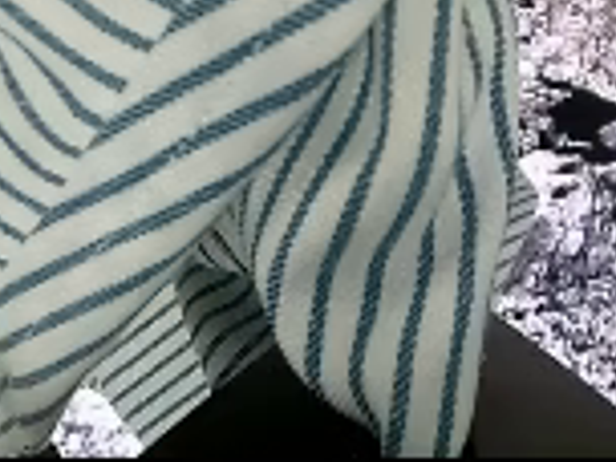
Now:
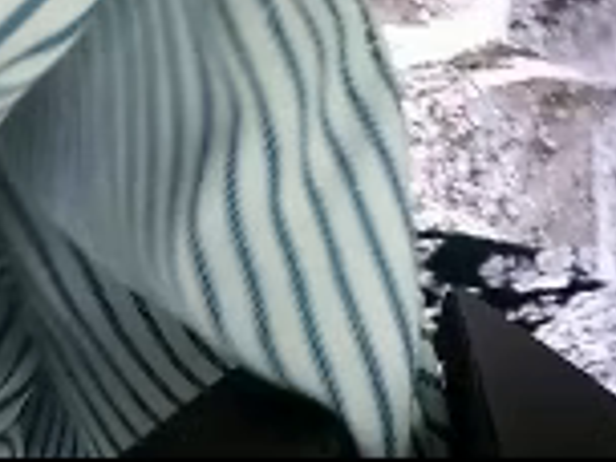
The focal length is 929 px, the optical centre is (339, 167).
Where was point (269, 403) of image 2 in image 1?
on the gripper
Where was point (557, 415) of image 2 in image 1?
on the gripper
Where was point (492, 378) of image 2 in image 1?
on the gripper
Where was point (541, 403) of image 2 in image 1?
on the gripper
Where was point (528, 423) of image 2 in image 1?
on the gripper
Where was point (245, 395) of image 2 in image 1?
on the gripper
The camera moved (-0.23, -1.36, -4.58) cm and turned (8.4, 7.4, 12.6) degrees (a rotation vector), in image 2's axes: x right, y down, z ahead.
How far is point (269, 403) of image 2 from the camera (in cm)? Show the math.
Same point in image 1: it moves with the camera, so can't triangulate
Estimated depth ≈ 11.5 cm
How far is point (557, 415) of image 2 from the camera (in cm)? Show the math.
Same point in image 1: it moves with the camera, so can't triangulate
Estimated depth ≈ 11.3 cm
